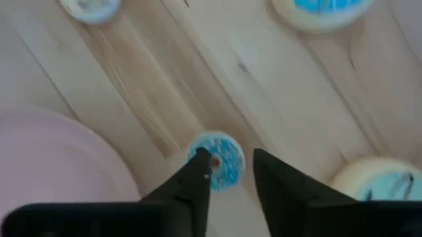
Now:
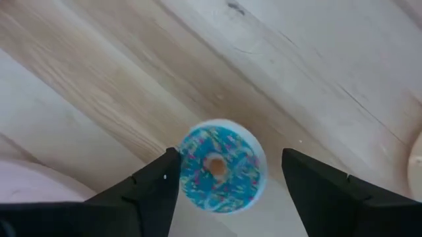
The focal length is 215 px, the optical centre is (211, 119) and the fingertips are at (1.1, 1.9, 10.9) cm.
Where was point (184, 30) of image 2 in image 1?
[208, 72]
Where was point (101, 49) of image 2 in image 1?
[152, 67]
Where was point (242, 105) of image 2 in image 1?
[232, 125]
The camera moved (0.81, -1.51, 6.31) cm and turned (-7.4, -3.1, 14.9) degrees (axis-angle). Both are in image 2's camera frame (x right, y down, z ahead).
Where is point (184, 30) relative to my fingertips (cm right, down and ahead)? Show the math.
Match in image 1: (208, 72)
Lens distortion: small
Corrected for the turn = (208, 72) rotated by (7.4, 3.1, -14.9) degrees = (204, 43)
Parallax in x = 204 - 184 = 20 px
Pixels from centre = 204 - 211 = -7 px
Depth = (focal length · move right - pixels from centre · move ahead) / parallax = (215 · 0.81 - (-7) · 6.31) / 20 = (174.15 - (-44.17)) / 20 = 218.32 / 20 = 10.9 cm
Right of the camera = (x - centre x) · depth / focal length = (184 - 211) · 10.9 / 215 = -1.4 cm
Down from the camera = (y - centre y) · depth / focal length = (30 - 119) · 10.9 / 215 = -4.5 cm
From the fingertips = (right, down, depth) - fingertips = (-1.4, -4.5, 10.9) - (1.1, 1.9, 10.9) = (-2.5, -6.4, 0.0) cm
Between the fingers? no
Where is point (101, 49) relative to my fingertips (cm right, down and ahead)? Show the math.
Match in image 1: (152, 67)
Lens distortion: small
Corrected for the turn = (152, 67) rotated by (7.4, 3.1, -14.9) degrees = (147, 54)
Parallax in x = 147 - 101 = 46 px
Pixels from centre = 147 - 211 = -64 px
Depth = (focal length · move right - pixels from centre · move ahead) / parallax = (215 · 0.81 - (-64) · 6.31) / 46 = (174.15 - (-403.84)) / 46 = 577.99 / 46 = 12.6 cm
Right of the camera = (x - centre x) · depth / focal length = (101 - 211) · 12.6 / 215 = -6.4 cm
Down from the camera = (y - centre y) · depth / focal length = (49 - 119) · 12.6 / 215 = -4.1 cm
From the fingertips = (right, down, depth) - fingertips = (-6.4, -4.1, 12.6) - (1.1, 1.9, 10.9) = (-7.5, -6.0, 1.7) cm
Between the fingers? no
